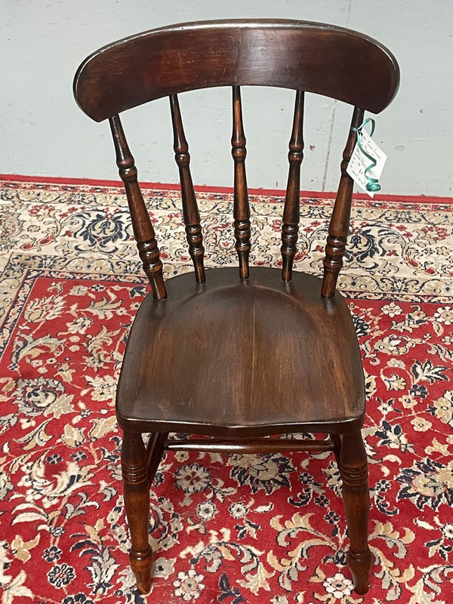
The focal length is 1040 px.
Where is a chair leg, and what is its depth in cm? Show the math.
Location: (356, 507)
Edges: (352, 435), (362, 593)
Apparent span = √((362 - 352)² + (593 - 435)²) = 158 px
Actual span ≈ 24.4 cm
Distance = focal length × actual span / apparent span = 1040 × 24.4 / 158 = 160.6 cm
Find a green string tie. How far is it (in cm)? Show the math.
Location: (371, 180)
Edges: (362, 121), (373, 192)
Apparent span = √((373 - 362)² + (192 - 121)²) = 72 px
Actual span ≈ 10.4 cm
Distance = focal length × actual span / apparent span = 1040 × 10.4 / 72 = 150.2 cm
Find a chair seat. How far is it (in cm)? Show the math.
Location: (241, 358)
Edges: (123, 362), (359, 353)
Apparent span = √((359 - 123)² + (362 - 353)²) = 236 px
Actual span ≈ 35.9 cm
Distance = focal length × actual span / apparent span = 1040 × 35.9 / 236 = 158.2 cm
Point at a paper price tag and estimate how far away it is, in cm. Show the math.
Location: (365, 161)
Edges: (364, 190), (368, 134)
Apparent span = √((368 - 364)² + (190 - 134)²) = 56 px
Actual span ≈ 8.4 cm
Distance = focal length × actual span / apparent span = 1040 × 8.4 / 56 = 156.0 cm
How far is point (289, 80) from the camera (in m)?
1.566
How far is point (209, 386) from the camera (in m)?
1.544
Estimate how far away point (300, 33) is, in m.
1.519
